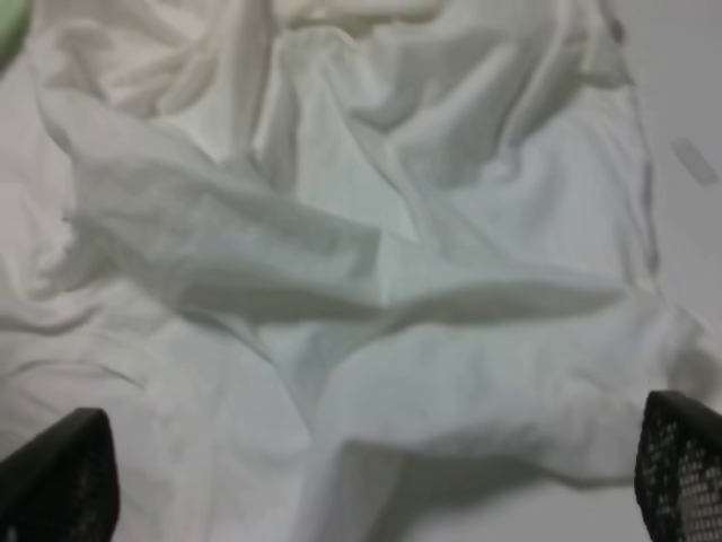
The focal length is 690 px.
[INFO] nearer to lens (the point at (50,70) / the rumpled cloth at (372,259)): The rumpled cloth at (372,259)
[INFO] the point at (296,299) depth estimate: 37.2 cm
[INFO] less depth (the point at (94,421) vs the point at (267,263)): The point at (94,421)
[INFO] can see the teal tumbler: NO
